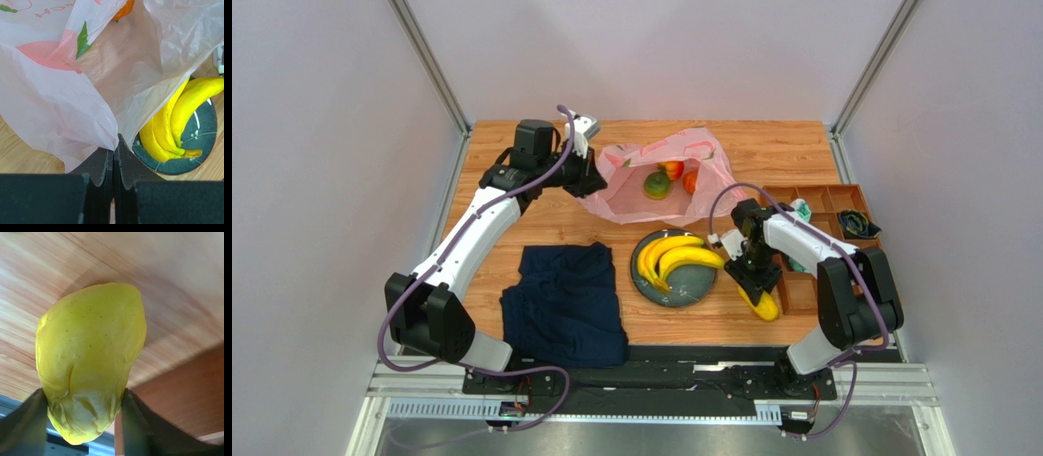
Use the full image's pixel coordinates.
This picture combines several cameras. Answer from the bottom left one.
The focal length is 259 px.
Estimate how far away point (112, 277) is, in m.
0.115
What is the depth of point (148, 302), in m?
0.126
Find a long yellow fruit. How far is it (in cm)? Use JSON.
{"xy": [91, 348], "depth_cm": 11.1}
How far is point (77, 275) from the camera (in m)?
0.115
